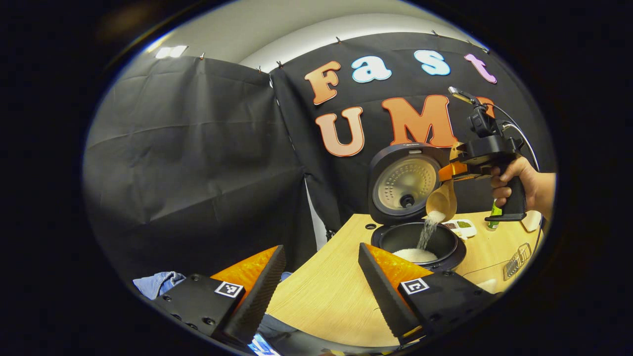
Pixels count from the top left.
nearer of the point at (326, 71) and the rice cooker seen at (418, 242) = The rice cooker seen at (418, 242).
nearer of the point at (307, 194) and the point at (280, 170) = The point at (280, 170).
nearer of the point at (225, 129) and the point at (379, 147) = The point at (225, 129).
the point at (311, 163) depth value = 1117 millimetres.
the point at (379, 147) / the rice cooker seen at (418, 242) distance = 572 millimetres.
estimated depth of the point at (318, 67) = 820 millimetres.
distance between the point at (311, 163) and the point at (318, 67) = 795 millimetres.
d(the point at (307, 194), the point at (280, 170)) = 359 millimetres.
